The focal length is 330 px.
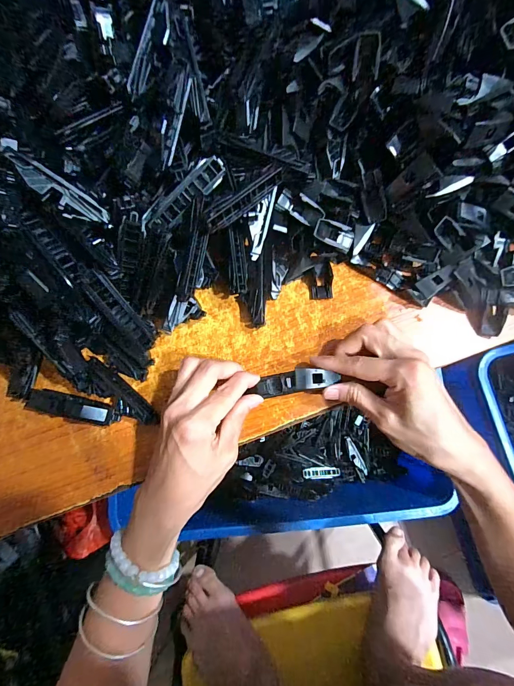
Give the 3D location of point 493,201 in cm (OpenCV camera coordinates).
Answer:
(20.5, -12.3, 28.5)

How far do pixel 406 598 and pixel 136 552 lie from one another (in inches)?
14.57

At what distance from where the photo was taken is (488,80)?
0.736 feet

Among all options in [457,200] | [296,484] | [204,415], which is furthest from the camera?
[296,484]

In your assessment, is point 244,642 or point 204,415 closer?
point 204,415

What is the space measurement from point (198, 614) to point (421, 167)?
1.875 ft

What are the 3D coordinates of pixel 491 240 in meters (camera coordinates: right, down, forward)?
(0.213, -0.093, 0.298)

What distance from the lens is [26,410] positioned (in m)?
0.29

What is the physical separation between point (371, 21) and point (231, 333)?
0.26 m

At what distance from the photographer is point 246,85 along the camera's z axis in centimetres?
26.0

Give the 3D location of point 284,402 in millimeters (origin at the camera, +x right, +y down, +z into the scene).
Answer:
(25, 53, 293)

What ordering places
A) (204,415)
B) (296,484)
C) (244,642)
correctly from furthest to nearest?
(296,484), (244,642), (204,415)

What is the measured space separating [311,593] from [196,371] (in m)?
0.48

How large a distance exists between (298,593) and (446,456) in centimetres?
43.7

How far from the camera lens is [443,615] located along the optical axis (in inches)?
29.47

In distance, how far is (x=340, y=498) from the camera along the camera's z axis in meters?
0.67

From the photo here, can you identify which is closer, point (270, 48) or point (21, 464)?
point (270, 48)

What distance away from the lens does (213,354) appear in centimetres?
30.1

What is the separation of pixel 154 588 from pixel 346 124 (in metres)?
0.39

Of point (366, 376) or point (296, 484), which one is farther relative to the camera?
point (296, 484)

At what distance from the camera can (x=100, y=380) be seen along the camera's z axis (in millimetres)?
281

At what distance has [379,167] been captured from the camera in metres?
0.27

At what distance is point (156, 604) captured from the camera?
0.26 meters
